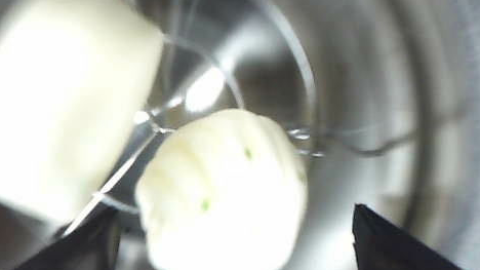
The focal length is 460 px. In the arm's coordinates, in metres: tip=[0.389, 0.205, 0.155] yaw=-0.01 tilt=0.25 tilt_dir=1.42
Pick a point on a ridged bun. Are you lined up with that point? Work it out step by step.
Ridged bun: pixel (222, 199)
Going straight down, the gripper lands at: (238, 214)
Error right in the image ≈ -0.005 m
Error up in the image ≈ 0.004 m
Image right, in the arm's axes = (cos(yaw), sin(yaw)) = (cos(-0.01), sin(-0.01)) = (1.000, -0.010)
Image up, in the arm's axes = (-sin(yaw), cos(yaw)) = (0.010, 1.000)
Move = error right × image right + error up × image up = -0.005 × (1.000, -0.010) + 0.004 × (0.010, 1.000) = (-0.005, 0.004) m
Target = tip + move = (0.389, 0.205) + (-0.005, 0.004) = (0.384, 0.209) m
Length of the move = √((-0.005)² + 0.004²) = 0.006 m
Lined up (within 0.02 m)? 0.006 < 0.02, so yes
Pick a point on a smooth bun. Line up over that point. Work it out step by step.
Smooth bun: pixel (53, 95)
Going straight down, the gripper lands at: (238, 214)
Error right in the image ≈ -0.046 m
Error up in the image ≈ 0.034 m
Image right, in the arm's axes = (cos(yaw), sin(yaw)) = (cos(-0.01), sin(-0.01)) = (1.000, -0.010)
Image up, in the arm's axes = (-sin(yaw), cos(yaw)) = (0.010, 1.000)
Move = error right × image right + error up × image up = -0.046 × (1.000, -0.010) + 0.034 × (0.010, 1.000) = (-0.046, 0.034) m
Target = tip + move = (0.389, 0.205) + (-0.046, 0.034) = (0.343, 0.239) m
Length of the move = √((-0.046)² + 0.034²) = 0.057 m
Lined up before the move (within 0.02 m)? 0.057 ≥ 0.02, so no
